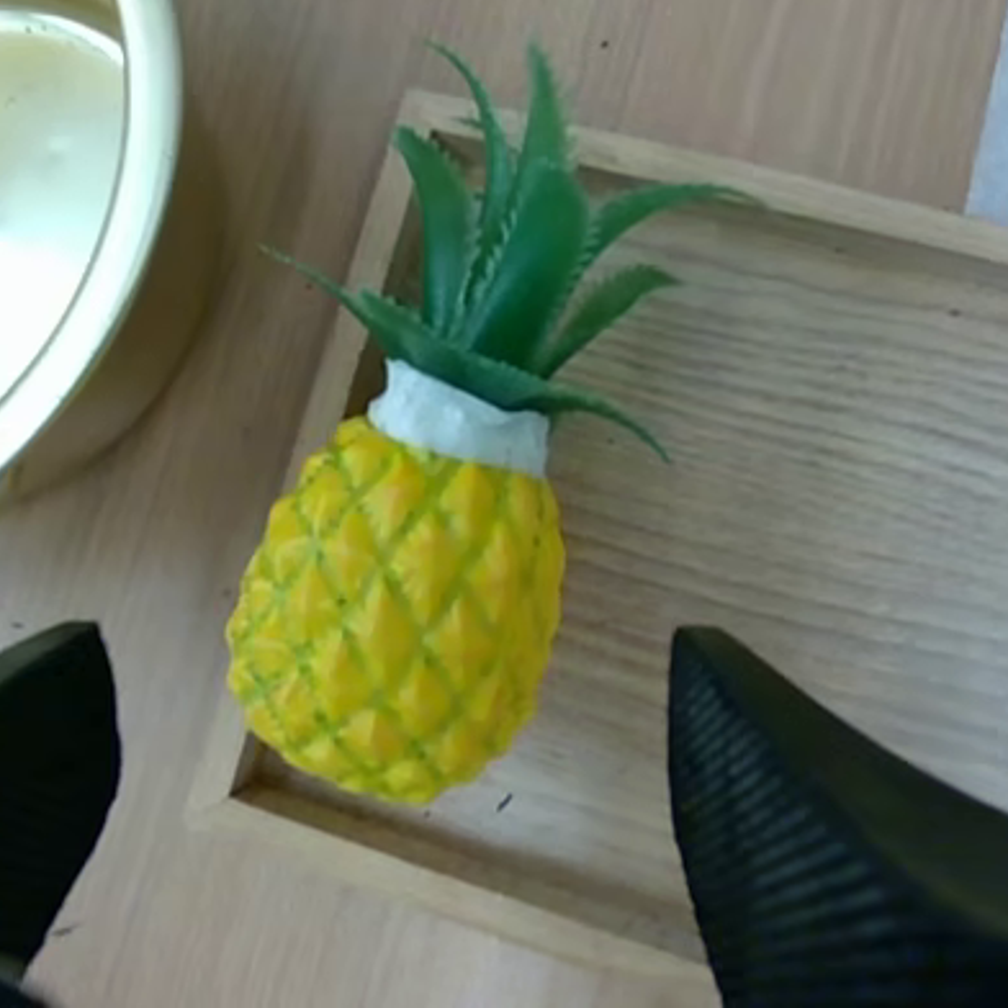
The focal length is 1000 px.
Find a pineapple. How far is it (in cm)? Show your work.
Location: (397, 621)
Edges: (365, 791), (553, 80)
Size in the image = √((553 - 365)² + (791 - 80)²) = 735 px
True size ≈ 12.1 cm
Depth = focal length × true size / size in the image = 1000 × 12.1 / 735 = 16.5 cm
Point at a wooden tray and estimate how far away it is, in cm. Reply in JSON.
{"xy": [927, 417], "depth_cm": 20.7}
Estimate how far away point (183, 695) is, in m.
0.23
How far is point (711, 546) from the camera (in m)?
0.21
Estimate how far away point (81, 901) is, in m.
0.22
